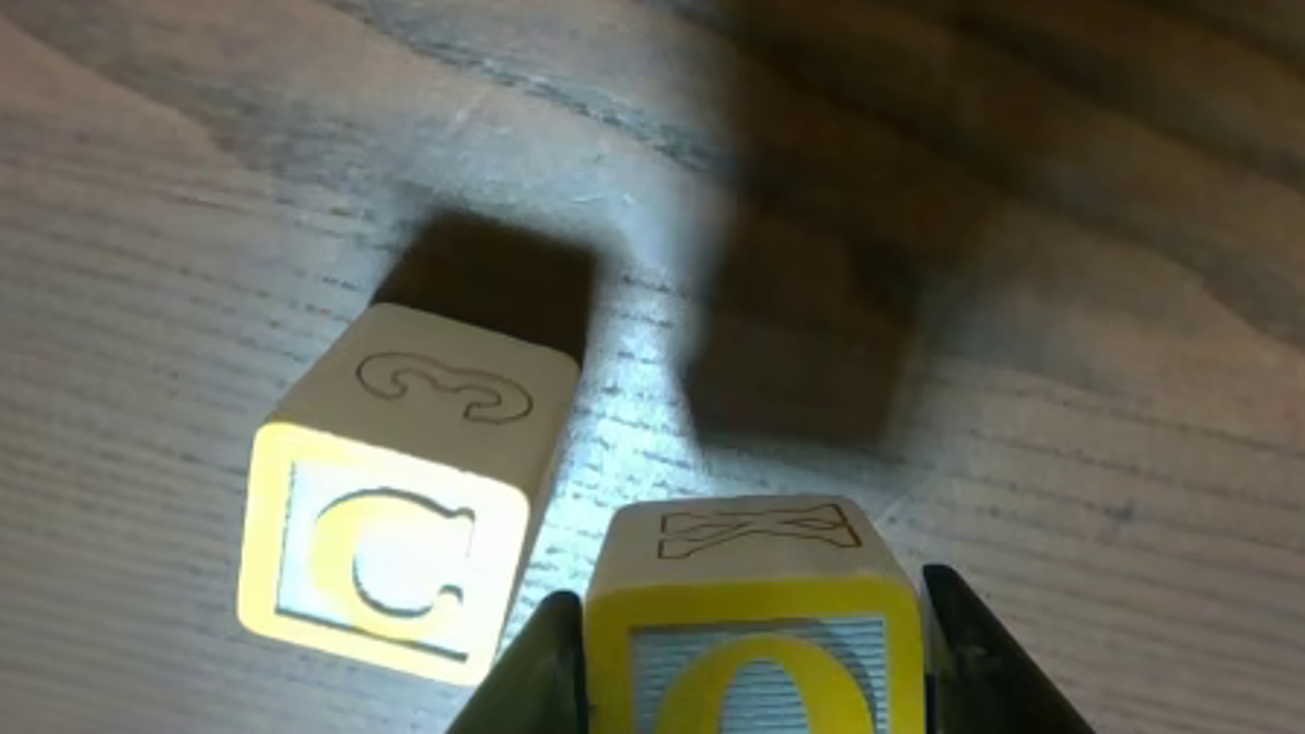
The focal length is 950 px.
Q: Judging by the image, how wide do you think the block @ (403, 450) is? Reply in plain English.
A: About 3.0 centimeters.
Q: How far into the scene is the block @ (403, 450), counting from the camera? Reply in plain English.
A: Depth: 9.8 centimeters.
